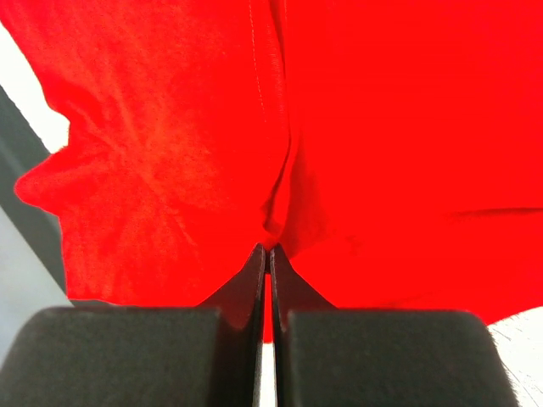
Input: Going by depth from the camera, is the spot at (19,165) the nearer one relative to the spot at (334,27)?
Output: no
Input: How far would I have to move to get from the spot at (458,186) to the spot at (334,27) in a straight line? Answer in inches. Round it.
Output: Between the spot at (458,186) and the spot at (334,27), the distance is 4 inches.
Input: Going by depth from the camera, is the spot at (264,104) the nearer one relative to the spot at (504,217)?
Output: no
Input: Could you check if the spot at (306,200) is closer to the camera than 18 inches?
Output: yes
